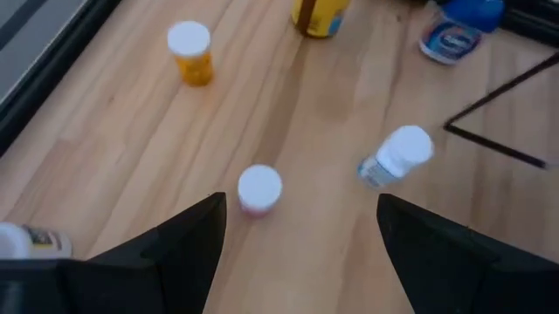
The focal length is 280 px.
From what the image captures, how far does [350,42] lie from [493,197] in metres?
0.285

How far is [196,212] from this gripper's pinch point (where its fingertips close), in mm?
44

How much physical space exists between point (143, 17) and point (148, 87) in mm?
114

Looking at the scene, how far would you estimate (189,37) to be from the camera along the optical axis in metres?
0.301

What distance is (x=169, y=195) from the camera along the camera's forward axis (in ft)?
1.016

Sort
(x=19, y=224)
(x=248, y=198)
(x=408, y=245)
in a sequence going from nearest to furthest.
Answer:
(x=408, y=245)
(x=248, y=198)
(x=19, y=224)

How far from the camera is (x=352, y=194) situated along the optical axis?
1.104ft

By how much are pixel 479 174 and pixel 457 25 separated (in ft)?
0.638

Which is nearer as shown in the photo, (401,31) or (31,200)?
(31,200)

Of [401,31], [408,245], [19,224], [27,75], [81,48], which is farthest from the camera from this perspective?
[401,31]

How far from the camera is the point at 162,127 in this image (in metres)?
0.334

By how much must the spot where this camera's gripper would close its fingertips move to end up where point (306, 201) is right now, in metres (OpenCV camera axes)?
(0.018, 0.030, 0.217)

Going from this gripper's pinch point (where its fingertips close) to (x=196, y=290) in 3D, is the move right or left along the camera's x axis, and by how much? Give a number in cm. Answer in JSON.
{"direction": "left", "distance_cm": 3.3}

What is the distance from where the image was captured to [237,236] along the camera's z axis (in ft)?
1.000

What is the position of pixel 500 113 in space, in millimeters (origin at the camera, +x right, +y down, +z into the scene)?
(316, -66, 403)

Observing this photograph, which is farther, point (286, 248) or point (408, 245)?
point (286, 248)

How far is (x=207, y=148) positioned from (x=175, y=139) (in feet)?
0.125

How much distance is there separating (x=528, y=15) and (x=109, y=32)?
64.3 centimetres

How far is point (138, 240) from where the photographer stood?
6.7 cm

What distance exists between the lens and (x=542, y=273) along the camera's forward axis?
4.9cm

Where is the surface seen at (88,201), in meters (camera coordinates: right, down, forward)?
(-0.204, 0.045, 0.297)

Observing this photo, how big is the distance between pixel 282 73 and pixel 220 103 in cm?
9.4

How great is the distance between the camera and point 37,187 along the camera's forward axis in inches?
11.60

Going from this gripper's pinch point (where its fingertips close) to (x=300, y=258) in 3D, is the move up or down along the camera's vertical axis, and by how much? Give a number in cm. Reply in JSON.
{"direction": "down", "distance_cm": 8.8}

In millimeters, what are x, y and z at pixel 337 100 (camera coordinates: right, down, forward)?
(75, -79, 377)

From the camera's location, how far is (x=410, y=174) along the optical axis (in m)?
0.355
